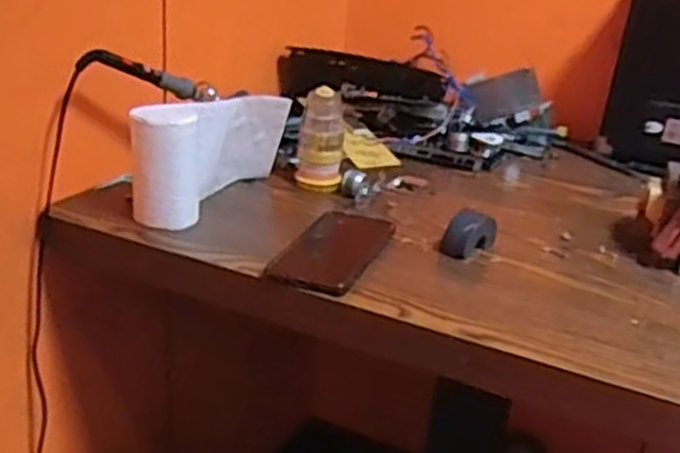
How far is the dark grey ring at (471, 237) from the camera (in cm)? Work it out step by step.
Opposite edges: (441, 235), (496, 235)
Actual size parallel to the image plane ≈ 5.2 cm
Size in pixels = 496 - 441 = 55 px
Focal length ≈ 800 px
Depth = focal length × actual size / size in pixels = 800 × 5.2 / 55 = 75.6 cm
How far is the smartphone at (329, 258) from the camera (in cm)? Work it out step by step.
Opposite edges: (263, 276), (394, 226)
Actual size parallel to the image plane ≈ 12.9 cm
Size in pixels = √((394 - 263)² + (276 - 226)²) = 140 px
Depth = focal length × actual size / size in pixels = 800 × 12.9 / 140 = 73.7 cm
